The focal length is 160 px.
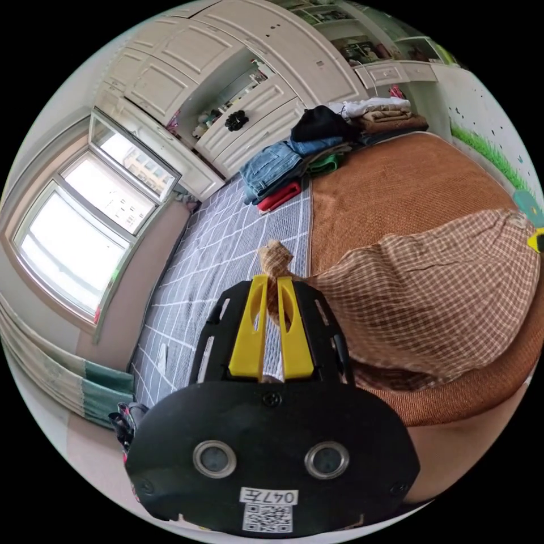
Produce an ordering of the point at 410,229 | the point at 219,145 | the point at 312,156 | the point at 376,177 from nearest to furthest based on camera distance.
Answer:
the point at 410,229, the point at 376,177, the point at 312,156, the point at 219,145

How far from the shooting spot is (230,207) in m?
1.54

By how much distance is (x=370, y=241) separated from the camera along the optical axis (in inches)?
20.10

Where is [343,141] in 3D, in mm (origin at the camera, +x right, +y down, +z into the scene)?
(461, -894, 764)

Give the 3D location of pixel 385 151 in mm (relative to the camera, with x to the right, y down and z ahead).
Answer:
(696, -779, 655)

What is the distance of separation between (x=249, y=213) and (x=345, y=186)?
29.36 inches

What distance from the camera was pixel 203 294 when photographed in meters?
1.03

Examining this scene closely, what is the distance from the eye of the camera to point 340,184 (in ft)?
2.47

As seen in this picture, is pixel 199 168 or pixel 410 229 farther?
pixel 199 168

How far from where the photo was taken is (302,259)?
65.9cm

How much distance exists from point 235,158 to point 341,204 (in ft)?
6.44

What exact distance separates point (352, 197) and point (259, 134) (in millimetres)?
1748

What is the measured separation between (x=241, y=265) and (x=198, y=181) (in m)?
2.15

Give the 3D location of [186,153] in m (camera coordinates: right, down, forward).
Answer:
(-1.250, -1.770, 1.679)

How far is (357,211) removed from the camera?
606 millimetres

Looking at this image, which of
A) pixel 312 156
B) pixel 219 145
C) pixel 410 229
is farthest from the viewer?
pixel 219 145

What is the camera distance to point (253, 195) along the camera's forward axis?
1.04 metres

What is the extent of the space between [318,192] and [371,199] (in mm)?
329

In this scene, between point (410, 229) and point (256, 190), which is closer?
point (410, 229)

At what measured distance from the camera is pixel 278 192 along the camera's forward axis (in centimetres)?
98.0

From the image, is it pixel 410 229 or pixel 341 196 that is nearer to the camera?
pixel 410 229

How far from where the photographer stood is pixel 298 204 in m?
0.89

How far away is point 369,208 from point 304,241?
332mm
